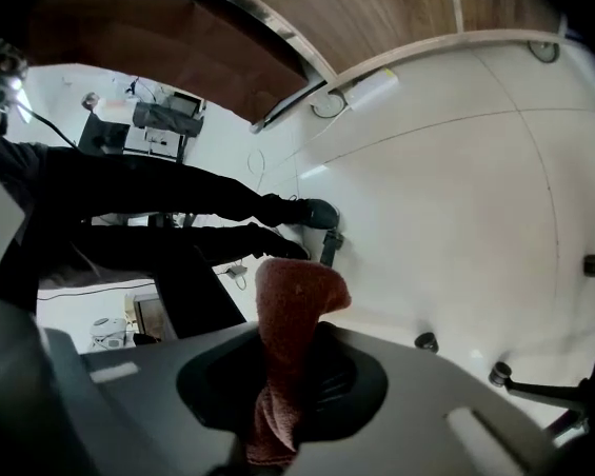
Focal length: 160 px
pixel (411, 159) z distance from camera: 35.4cm
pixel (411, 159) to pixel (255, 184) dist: 66.3cm
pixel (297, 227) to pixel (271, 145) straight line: 42.1cm
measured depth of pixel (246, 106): 40.7cm
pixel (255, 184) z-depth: 76.6cm
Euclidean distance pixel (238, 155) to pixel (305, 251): 73.0cm
